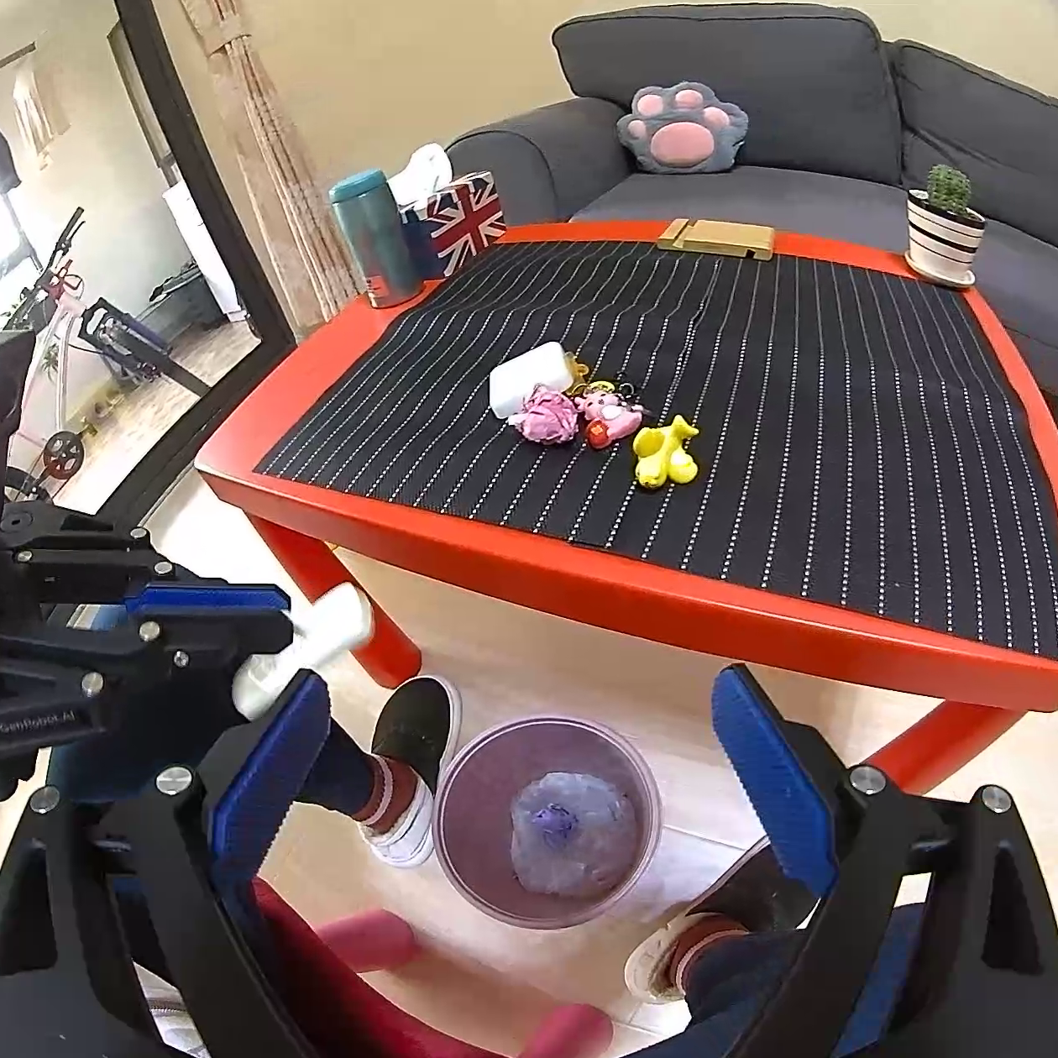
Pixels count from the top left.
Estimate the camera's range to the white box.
331 millimetres

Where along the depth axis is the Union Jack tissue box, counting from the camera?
543 millimetres

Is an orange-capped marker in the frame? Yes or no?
no

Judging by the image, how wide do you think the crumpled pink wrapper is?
35 millimetres

